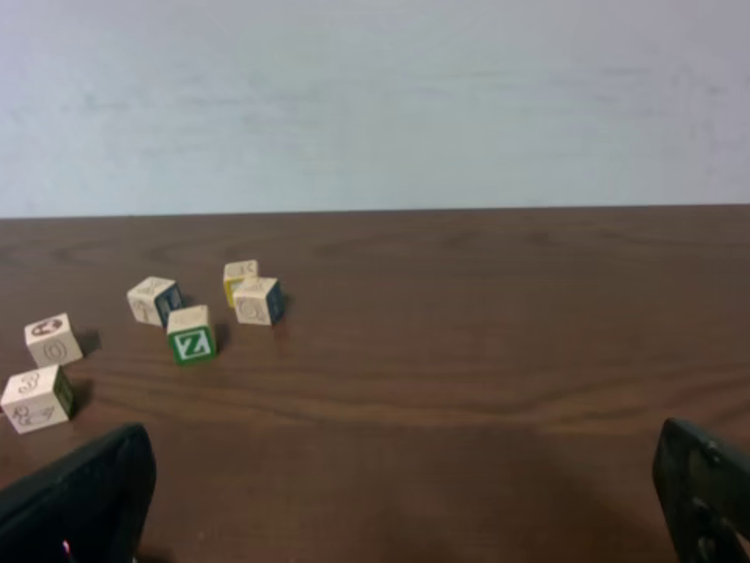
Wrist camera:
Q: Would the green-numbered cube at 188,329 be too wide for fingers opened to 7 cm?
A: no
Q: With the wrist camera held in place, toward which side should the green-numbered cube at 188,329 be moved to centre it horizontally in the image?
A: right
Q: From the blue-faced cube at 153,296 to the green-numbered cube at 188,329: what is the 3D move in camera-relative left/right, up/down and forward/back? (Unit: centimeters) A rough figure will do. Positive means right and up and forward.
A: 5, -2, -4
